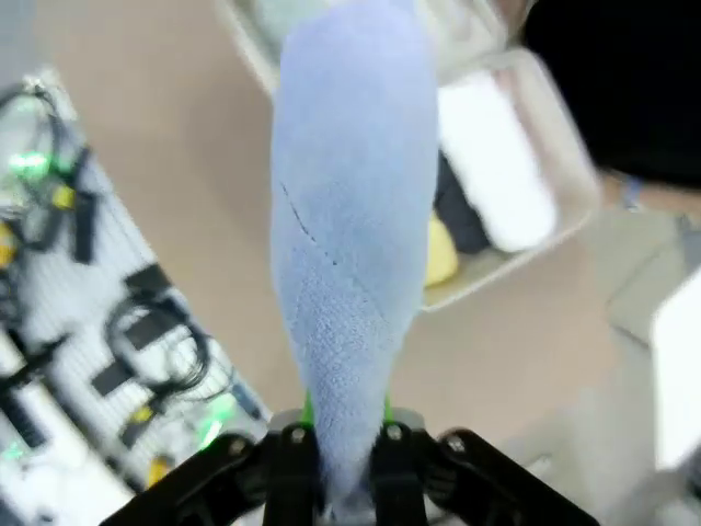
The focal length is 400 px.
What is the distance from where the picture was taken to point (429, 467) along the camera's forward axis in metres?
0.10

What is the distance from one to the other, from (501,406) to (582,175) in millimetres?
431

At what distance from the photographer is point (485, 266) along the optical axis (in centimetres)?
47.7

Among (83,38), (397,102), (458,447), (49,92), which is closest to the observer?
(458,447)

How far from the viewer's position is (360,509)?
0.305 feet

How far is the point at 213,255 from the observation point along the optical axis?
0.56 meters

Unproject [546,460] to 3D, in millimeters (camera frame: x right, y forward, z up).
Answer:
(1021, 1740, -989)

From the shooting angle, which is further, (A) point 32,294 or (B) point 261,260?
(A) point 32,294

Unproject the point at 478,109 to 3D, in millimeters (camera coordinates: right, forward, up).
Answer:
(138, 392, 177)

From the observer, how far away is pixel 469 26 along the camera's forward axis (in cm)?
44.2

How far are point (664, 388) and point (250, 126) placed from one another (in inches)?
40.90

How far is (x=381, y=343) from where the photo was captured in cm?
11.7

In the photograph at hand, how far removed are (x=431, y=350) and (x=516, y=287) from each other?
0.17 meters

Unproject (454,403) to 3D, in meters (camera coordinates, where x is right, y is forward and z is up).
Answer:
(0.180, 0.652, -0.230)

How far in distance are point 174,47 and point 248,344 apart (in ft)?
1.54

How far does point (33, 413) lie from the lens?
0.69 metres

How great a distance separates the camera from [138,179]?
524 millimetres

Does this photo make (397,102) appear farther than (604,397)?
No

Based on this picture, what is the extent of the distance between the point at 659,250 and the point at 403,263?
2.10 meters

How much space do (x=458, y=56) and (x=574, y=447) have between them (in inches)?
81.78

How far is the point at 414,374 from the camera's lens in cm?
63.0

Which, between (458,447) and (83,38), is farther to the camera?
(83,38)

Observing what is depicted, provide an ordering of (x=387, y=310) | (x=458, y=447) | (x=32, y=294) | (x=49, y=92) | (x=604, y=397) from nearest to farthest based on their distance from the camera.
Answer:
(x=458, y=447)
(x=387, y=310)
(x=49, y=92)
(x=32, y=294)
(x=604, y=397)
